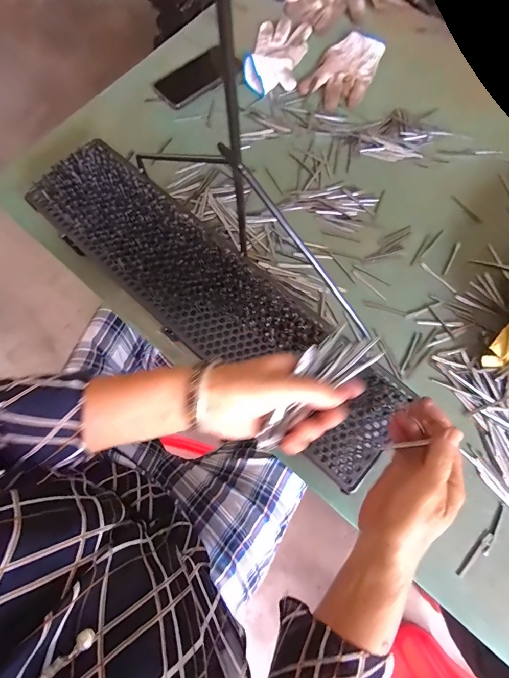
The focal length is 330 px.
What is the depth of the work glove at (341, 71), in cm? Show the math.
Opposite edges: (370, 36), (324, 109)
Actual size ≈ 16.0 cm
Size in the image = √((370 − 324)² + (109 − 36)²) = 86 px
Distance = focal length × actual size ÷ size in the image = 330 × 16.0 ÷ 86 = 61.4 cm
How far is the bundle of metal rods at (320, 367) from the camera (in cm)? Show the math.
Opposite edges: (256, 443), (378, 337)
Actual size ≈ 13.7 cm
Size in the image = √((378 − 256)² + (443 − 337)²) = 162 px
Distance = focal length × actual size ÷ size in the image = 330 × 13.7 ÷ 162 = 27.9 cm
